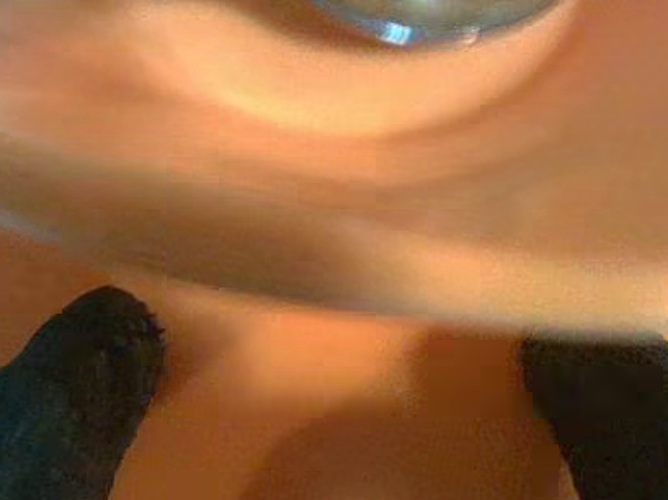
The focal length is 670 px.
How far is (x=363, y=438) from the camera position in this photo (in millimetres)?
97

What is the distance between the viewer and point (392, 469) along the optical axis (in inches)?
3.73

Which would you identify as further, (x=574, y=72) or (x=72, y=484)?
(x=574, y=72)

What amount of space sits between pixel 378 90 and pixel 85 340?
0.070 meters

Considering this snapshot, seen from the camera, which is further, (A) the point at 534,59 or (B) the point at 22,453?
(A) the point at 534,59

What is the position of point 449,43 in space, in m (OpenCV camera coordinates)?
(0.021, -0.038, 0.125)

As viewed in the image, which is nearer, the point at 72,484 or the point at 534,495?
the point at 72,484

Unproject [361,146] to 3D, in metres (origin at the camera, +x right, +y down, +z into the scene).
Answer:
(0.005, -0.018, 0.117)

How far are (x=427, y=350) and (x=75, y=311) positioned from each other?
2.04 inches

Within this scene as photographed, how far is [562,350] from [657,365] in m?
0.014

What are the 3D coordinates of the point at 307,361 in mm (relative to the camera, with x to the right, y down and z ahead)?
(-4, 17, 101)

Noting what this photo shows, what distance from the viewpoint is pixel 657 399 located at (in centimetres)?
7.7

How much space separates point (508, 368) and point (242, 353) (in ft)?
0.133

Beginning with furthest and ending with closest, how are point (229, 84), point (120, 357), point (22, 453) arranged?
point (229, 84) > point (120, 357) > point (22, 453)

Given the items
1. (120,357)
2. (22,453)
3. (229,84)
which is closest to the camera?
(22,453)

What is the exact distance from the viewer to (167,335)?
0.099m

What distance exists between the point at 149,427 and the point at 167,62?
0.063 meters

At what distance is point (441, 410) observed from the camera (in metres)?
0.099

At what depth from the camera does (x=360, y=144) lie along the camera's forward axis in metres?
0.117

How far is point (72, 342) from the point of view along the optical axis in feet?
0.258

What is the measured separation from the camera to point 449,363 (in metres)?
0.102

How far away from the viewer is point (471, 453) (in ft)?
0.318
